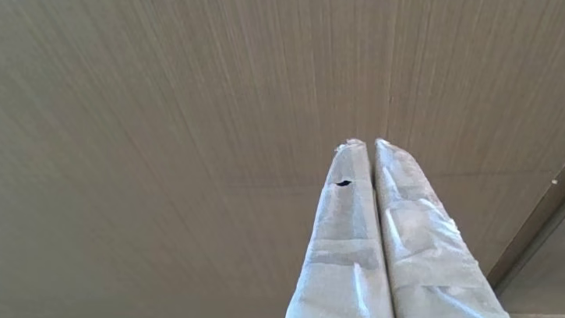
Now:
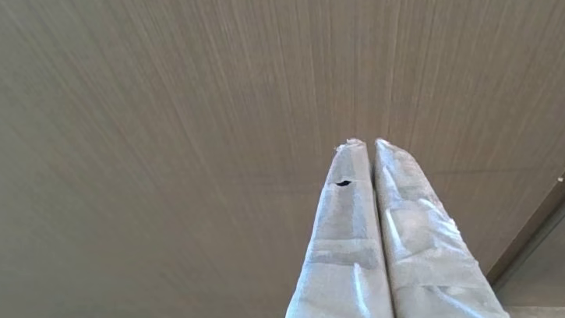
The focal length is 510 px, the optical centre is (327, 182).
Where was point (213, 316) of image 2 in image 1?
out of view
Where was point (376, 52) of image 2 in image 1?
[375, 56]
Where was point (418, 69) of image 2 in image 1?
[414, 73]
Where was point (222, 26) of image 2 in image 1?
[228, 30]
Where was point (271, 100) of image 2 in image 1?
[274, 103]
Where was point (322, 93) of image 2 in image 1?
[323, 96]
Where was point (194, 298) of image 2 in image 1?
[196, 303]
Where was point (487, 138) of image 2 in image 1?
[482, 140]
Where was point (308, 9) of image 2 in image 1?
[310, 15]
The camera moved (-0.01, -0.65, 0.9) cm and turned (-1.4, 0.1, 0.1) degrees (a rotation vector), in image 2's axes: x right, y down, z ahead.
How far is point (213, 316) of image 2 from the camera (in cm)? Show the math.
In image 1: out of view, so can't triangulate
Estimated depth ≈ 63.9 cm
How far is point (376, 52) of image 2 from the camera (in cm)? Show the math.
In image 1: (375, 56)
Lens distortion: small
Without the rotation = (375, 56) rotated by (1.4, -0.1, -0.1) degrees = (374, 43)
Parallax in y = 43 - 52 = -9 px, too small to triangulate
Estimated depth ≈ 22.3 cm
